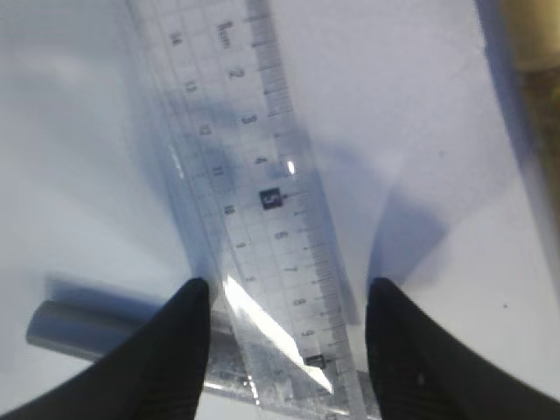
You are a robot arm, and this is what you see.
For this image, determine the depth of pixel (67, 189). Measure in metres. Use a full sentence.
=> Pixel (67, 189) is at a depth of 0.110 m.
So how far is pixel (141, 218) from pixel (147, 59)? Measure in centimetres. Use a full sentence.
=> Pixel (141, 218) and pixel (147, 59) are 4.1 cm apart.
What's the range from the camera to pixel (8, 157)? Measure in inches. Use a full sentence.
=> From where the picture was taken, pixel (8, 157) is about 4.2 in away.
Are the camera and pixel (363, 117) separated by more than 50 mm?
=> yes
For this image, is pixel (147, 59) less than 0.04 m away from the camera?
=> no
